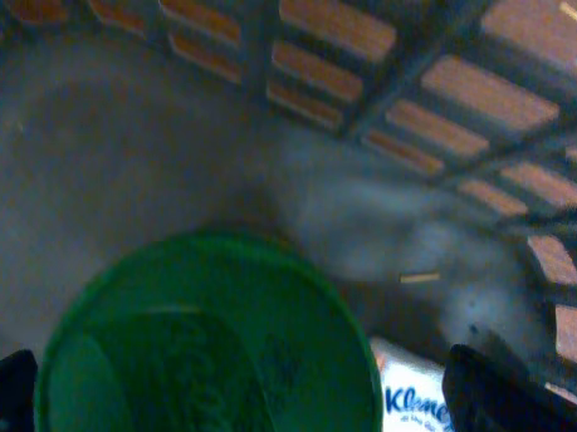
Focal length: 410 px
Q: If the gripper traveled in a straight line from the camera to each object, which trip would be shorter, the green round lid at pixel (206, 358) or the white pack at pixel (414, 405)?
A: the green round lid
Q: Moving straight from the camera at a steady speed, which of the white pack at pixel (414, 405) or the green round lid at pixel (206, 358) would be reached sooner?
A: the green round lid
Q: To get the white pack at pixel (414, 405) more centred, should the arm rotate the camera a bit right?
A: yes
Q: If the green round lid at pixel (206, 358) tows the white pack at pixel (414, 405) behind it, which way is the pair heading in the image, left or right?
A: left
